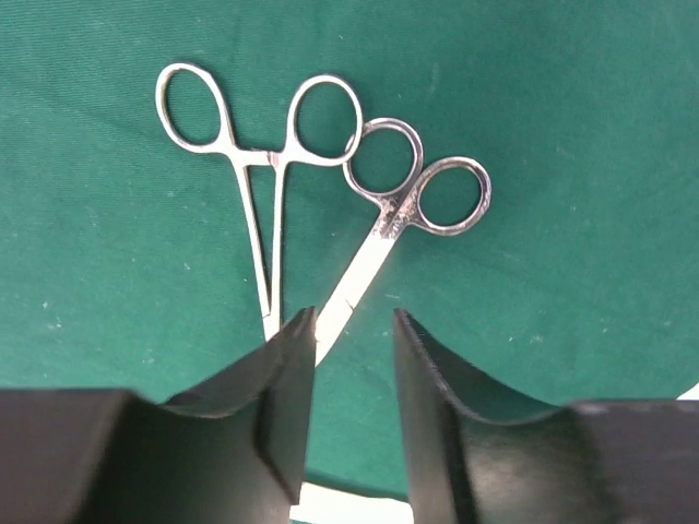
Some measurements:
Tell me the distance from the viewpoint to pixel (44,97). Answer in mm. Maybe 142 millimeters.
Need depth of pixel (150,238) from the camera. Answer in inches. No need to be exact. Close to 7 inches.
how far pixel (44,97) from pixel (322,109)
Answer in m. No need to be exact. Just about 0.09 meters.
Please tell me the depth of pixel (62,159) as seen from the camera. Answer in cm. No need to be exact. Maybe 15 centimeters.
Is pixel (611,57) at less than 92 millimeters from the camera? nope
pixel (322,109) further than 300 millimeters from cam nope
